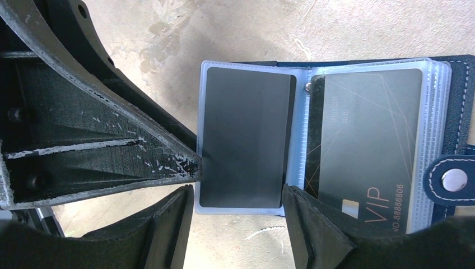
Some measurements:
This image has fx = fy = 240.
Operator: Suppose the plain dark card seen at column 250, row 98 leans over sideways onto the dark VIP card seen at column 360, row 157. Which side of the plain dark card seen at column 250, row 98 should be propped, right or left, camera's view?
Robot: Right.
Operator: If this image were rotated a full 360 degrees, on which side of the dark VIP card seen at column 360, row 157 would the plain dark card seen at column 250, row 98 be, right or left?
Robot: Left.
